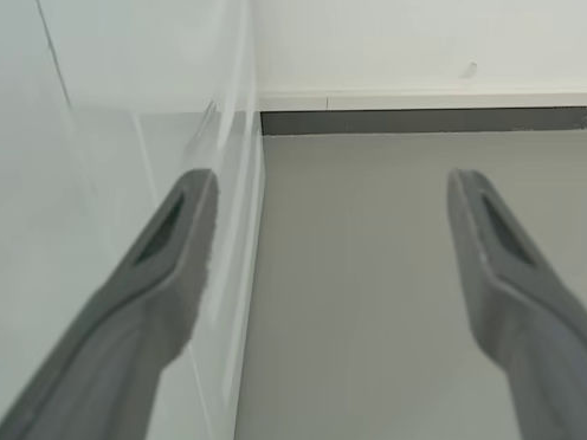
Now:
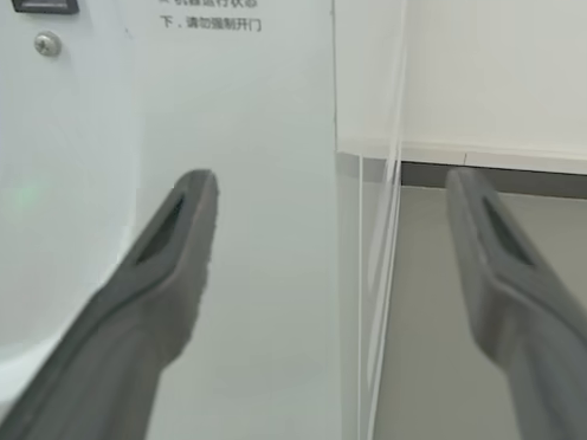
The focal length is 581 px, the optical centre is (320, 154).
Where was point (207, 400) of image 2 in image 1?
[10, 348]
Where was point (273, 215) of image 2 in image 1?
[15, 149]
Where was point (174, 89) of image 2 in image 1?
out of view
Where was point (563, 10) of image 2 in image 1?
out of view
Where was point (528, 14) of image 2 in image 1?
out of view
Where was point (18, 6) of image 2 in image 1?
out of view
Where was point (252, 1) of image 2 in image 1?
out of view
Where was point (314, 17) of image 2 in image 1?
out of view
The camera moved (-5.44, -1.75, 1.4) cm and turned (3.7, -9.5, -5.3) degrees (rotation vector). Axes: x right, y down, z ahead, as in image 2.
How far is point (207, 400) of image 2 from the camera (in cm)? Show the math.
Match in image 1: (10, 348)
Lens distortion: small
Without the rotation = (10, 348) rotated by (-3.7, 9.5, 5.3) degrees = (103, 351)
Shift in x = 103 - 207 = -104 px
Pixels from centre = 103 - 320 = -217 px
Depth = (focal length · move right - pixels from centre · move ahead) / shift = (581 · (-5.44) - (-217) · 1.4) / (-104) = (-3160.64 - (-303.8)) / (-104) = -2856.84 / (-104) = 27.5 cm
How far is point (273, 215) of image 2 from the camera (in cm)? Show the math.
Match in image 1: (15, 149)
Lens distortion: small
Without the rotation = (15, 149) rotated by (-3.7, 9.5, 5.3) degrees = (129, 164)
Shift in x = 129 - 273 = -144 px
Pixels from centre = 129 - 320 = -191 px
Depth = (focal length · move right - pixels from centre · move ahead) / shift = (581 · (-5.44) - (-191) · 1.4) / (-144) = (-3160.64 - (-267.4)) / (-144) = -2893.24 / (-144) = 20.1 cm
